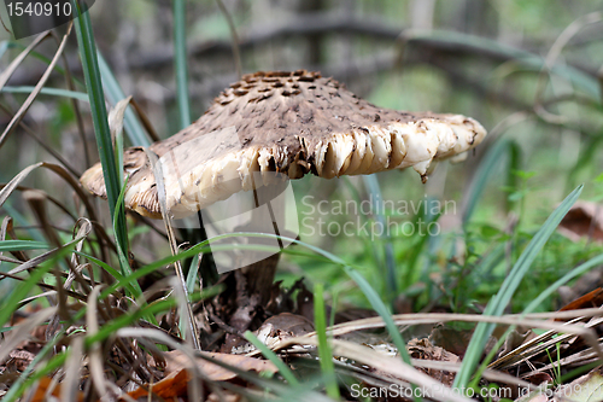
> How big is the mushroom cap at pixel (x=284, y=143) along its longest side (cm)?
Approximately 14.0 cm
> What depth does the camera see the green grass blade at pixel (x=511, y=287) at (cm)?
Approximately 12.3 cm
> What is the depth value of the mushroom cap at pixel (x=284, y=143) (cm)?
Approximately 14.9 cm
